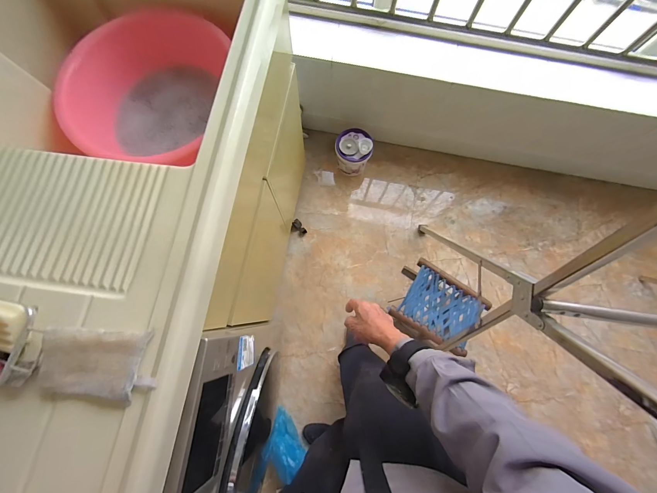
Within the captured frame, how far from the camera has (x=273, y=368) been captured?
0.848 metres

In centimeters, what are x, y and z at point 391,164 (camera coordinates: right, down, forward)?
(29.8, -38.9, 137.2)

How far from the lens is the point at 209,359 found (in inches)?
17.84

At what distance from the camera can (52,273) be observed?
1.381 ft

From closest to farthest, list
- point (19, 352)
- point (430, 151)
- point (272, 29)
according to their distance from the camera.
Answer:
1. point (19, 352)
2. point (272, 29)
3. point (430, 151)

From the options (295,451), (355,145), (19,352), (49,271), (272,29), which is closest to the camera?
(19,352)

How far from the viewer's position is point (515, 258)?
1.280m

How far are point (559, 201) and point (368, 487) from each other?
1489 millimetres

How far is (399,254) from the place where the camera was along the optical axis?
1.298 m

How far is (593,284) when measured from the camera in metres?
1.265

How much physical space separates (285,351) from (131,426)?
2.832 feet

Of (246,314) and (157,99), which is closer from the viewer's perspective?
(157,99)

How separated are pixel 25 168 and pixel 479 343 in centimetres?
144.6

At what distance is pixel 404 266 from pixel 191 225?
102.2cm

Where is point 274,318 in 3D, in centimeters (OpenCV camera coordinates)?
(-22.1, 29.3, 117.9)

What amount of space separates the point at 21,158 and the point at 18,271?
0.184m

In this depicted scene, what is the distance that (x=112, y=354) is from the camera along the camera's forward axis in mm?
369

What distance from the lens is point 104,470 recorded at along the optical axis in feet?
1.147

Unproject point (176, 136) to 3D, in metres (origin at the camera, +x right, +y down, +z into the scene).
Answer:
(-0.361, -0.260, 0.688)

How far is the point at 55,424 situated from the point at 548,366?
1.510 meters

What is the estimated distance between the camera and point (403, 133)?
4.390 feet

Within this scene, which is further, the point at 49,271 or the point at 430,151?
the point at 430,151
